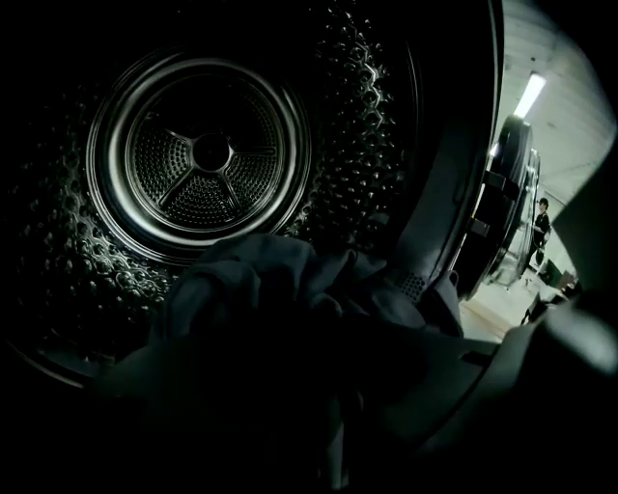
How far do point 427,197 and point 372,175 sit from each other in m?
0.177

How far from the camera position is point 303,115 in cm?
33.8

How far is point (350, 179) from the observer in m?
0.361

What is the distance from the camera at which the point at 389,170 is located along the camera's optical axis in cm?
27.6

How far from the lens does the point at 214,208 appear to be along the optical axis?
34.7 cm

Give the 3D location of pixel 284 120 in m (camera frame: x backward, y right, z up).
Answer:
(-0.333, -0.070, 0.359)

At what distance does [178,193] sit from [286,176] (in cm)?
30.4

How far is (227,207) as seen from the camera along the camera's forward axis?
1.210 feet

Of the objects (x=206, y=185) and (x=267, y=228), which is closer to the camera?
(x=206, y=185)

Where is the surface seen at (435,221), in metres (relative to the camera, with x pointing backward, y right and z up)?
(-0.159, 0.171, 0.034)

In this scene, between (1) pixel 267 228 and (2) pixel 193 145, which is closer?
(2) pixel 193 145

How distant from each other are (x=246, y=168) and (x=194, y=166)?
0.136 meters

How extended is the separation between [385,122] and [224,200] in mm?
433

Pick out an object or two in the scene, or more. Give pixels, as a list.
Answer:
- bunched cloth [289, 290]

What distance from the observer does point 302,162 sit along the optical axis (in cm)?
42.4

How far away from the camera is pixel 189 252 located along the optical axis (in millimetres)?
320

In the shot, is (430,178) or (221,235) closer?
(430,178)

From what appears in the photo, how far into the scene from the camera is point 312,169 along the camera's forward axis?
44.5 cm
